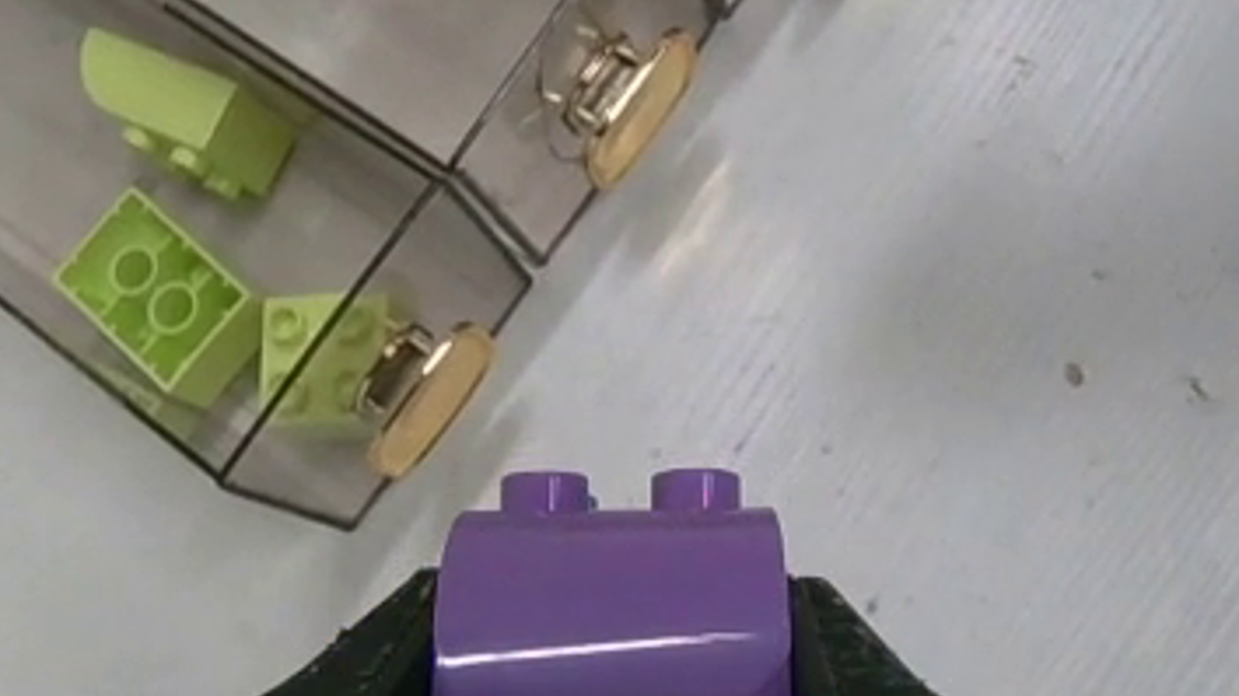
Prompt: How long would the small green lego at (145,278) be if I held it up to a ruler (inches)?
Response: Best guess, 2.1 in.

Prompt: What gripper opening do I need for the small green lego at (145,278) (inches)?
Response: The small green lego at (145,278): about 1.3 in.

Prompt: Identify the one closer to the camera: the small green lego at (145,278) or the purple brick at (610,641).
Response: That would be the purple brick.

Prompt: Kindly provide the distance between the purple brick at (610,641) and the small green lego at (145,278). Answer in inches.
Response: Around 10.5 in, point to point.

